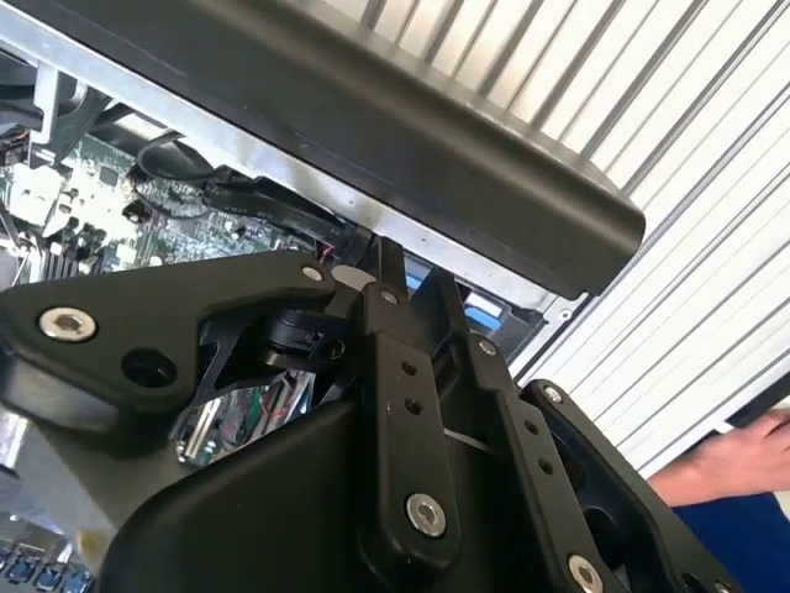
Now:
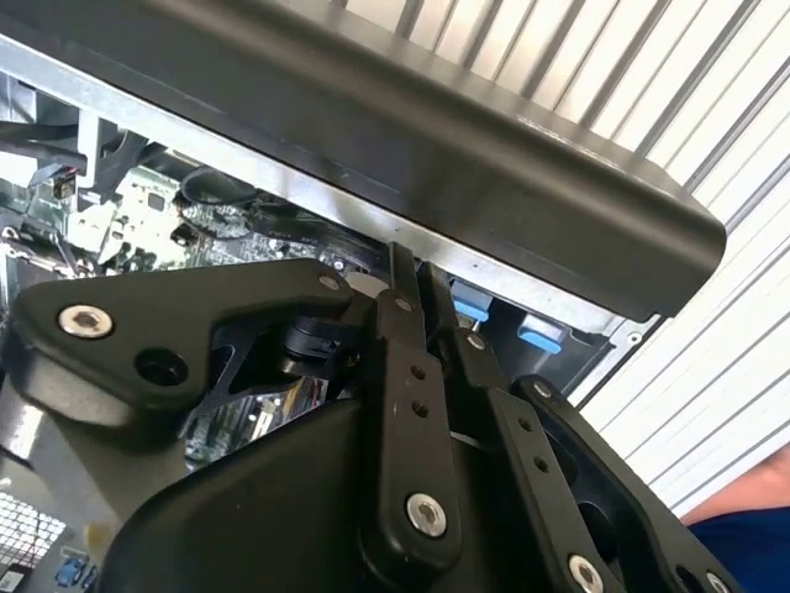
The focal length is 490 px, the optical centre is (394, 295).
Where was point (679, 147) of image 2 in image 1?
[618, 153]
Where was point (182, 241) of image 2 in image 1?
[134, 218]
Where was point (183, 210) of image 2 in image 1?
[137, 186]
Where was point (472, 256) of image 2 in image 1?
[420, 230]
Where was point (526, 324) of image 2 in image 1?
[470, 300]
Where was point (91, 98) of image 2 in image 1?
[53, 51]
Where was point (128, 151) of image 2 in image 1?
[86, 113]
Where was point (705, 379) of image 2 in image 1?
[635, 374]
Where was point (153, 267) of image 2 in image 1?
[102, 244]
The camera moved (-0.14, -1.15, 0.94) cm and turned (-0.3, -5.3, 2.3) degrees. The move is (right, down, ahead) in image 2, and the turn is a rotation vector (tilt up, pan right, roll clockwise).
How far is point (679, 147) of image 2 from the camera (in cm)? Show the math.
In image 1: (618, 153)
Lens distortion: small
With the camera's turn undone = (618, 153) rotated by (0.3, 5.3, -2.3) degrees = (669, 133)
Parallax in y = 133 - 147 = -14 px
Pixels from centre = 133 - 295 = -162 px
Depth = (focal length · move down - pixels from centre · move ahead) / parallax = (490 · (-1.15) - (-162) · 0.94) / (-14) = (-563.5 - (-152.28)) / (-14) = -411.22 / (-14) = 29.4 cm
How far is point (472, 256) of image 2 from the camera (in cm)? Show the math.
In image 1: (420, 230)
Lens distortion: small
With the camera's turn undone = (420, 230) rotated by (0.3, 5.3, -2.3) degrees = (463, 225)
Parallax in y = 225 - 256 = -31 px
Pixels from centre = 225 - 295 = -70 px
Depth = (focal length · move down - pixels from centre · move ahead) / parallax = (490 · (-1.15) - (-70) · 0.94) / (-31) = (-563.5 - (-65.8)) / (-31) = -497.7 / (-31) = 16.1 cm
